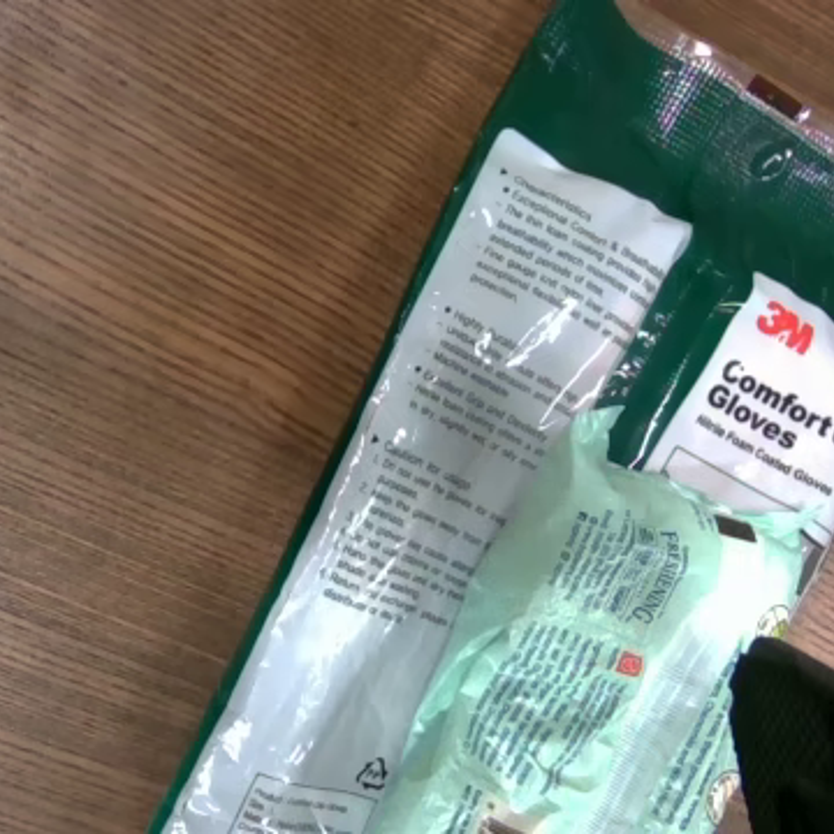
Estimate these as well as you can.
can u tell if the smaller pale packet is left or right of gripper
right
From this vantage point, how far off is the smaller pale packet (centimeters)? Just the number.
15.0
